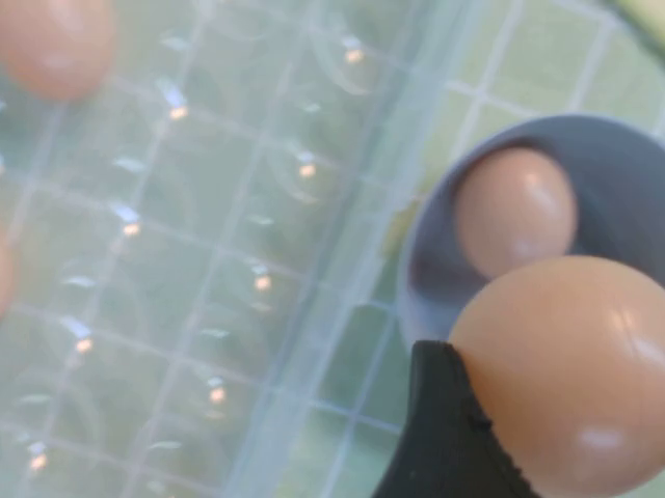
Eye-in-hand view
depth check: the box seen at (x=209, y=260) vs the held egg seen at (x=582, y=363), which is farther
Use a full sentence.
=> Between the box seen at (x=209, y=260) and the held egg seen at (x=582, y=363), the greater distance from the camera belongs to the box.
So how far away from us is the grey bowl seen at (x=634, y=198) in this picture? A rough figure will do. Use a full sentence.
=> The estimated depth of the grey bowl seen at (x=634, y=198) from the camera is 259 mm.
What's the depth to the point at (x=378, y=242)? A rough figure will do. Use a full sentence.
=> The estimated depth of the point at (x=378, y=242) from the camera is 265 mm.
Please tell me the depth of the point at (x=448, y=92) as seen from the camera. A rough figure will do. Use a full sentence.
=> The estimated depth of the point at (x=448, y=92) from the camera is 261 mm.
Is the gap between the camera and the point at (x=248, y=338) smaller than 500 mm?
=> Yes.
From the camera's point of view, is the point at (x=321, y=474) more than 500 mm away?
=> No.
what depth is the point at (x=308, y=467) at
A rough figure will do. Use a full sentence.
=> From the lens, the point at (x=308, y=467) is about 270 mm away.
